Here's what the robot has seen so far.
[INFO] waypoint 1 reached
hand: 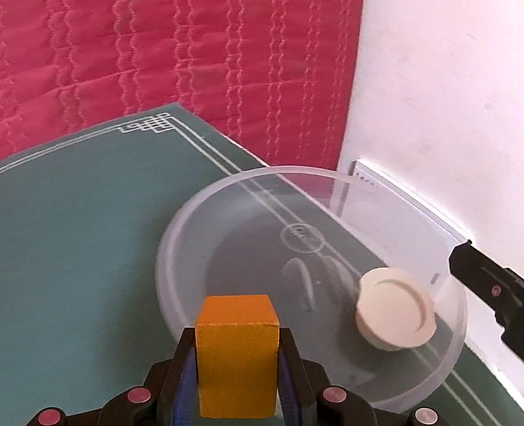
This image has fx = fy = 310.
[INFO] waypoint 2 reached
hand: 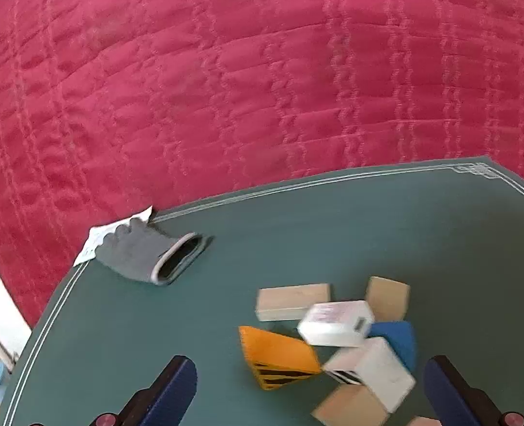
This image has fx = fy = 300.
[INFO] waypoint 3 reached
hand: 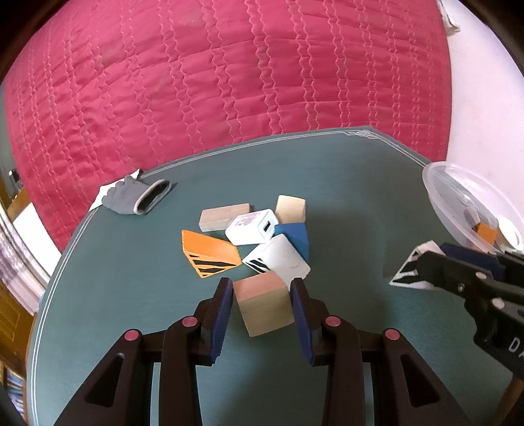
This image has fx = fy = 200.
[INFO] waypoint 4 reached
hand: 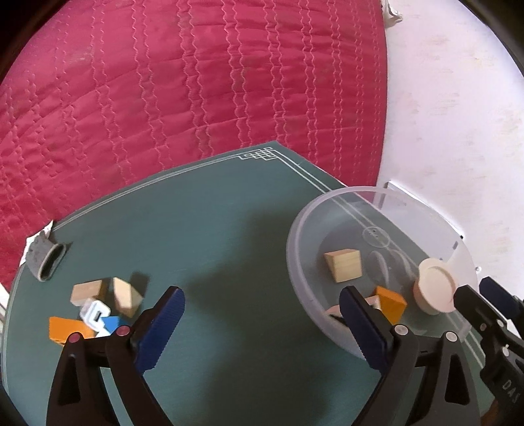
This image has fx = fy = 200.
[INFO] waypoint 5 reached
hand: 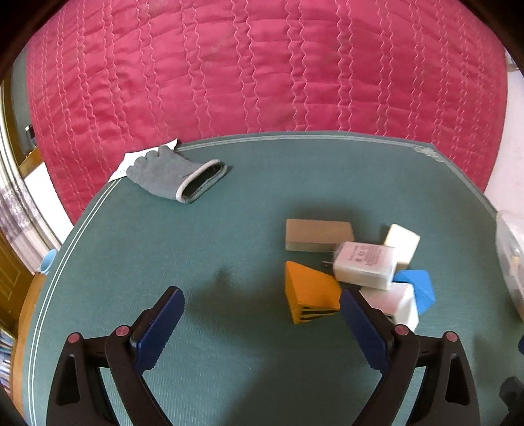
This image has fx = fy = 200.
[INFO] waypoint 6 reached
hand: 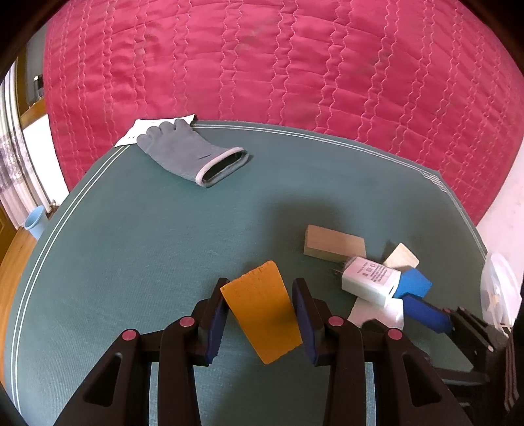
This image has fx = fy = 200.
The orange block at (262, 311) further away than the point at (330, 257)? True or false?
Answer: false
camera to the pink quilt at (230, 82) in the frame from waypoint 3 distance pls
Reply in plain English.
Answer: About 37.0 centimeters from the camera.
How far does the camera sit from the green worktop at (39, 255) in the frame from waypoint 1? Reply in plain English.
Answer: The camera is 22.0 centimeters from the green worktop at (39, 255) in the frame from waypoint 1.
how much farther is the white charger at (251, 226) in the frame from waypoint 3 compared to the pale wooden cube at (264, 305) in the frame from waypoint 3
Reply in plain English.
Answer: By about 6.9 centimeters.
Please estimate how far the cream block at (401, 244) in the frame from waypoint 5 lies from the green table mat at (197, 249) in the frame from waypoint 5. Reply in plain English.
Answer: 18.7 centimeters or so.
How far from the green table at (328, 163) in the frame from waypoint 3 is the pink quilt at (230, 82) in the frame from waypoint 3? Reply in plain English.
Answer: They're about 30.1 centimeters apart.
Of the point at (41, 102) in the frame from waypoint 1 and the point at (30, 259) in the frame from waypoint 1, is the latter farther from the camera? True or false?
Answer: false
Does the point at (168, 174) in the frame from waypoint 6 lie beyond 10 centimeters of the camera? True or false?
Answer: true
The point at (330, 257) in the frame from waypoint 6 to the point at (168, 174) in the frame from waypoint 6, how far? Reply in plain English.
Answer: Estimated: 22.0 centimeters.
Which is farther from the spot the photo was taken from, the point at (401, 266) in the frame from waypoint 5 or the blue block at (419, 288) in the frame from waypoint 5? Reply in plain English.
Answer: The point at (401, 266) in the frame from waypoint 5, it's more distant.
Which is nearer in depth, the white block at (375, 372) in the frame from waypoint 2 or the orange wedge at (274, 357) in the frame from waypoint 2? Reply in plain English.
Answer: Going with the white block.
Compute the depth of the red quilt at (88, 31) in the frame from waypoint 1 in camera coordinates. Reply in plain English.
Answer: I'd say 35.1 centimeters.
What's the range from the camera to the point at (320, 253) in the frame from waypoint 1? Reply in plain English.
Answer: Somewhere near 25.3 centimeters.
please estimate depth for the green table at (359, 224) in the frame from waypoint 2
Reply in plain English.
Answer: The green table at (359, 224) in the frame from waypoint 2 sits about 33.9 centimeters away.
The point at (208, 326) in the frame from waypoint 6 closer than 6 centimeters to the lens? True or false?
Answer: false
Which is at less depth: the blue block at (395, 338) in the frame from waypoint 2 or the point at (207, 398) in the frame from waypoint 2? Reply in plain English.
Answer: The blue block at (395, 338) in the frame from waypoint 2 is closest.
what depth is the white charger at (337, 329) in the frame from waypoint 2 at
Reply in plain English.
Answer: Somewhere near 17.7 centimeters.
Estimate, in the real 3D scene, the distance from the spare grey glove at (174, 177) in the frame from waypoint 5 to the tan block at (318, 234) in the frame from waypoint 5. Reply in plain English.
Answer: Around 20.3 centimeters.
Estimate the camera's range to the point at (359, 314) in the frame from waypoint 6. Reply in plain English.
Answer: I'd say 14.2 centimeters.
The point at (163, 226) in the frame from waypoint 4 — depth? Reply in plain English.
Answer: About 27.0 centimeters from the camera.
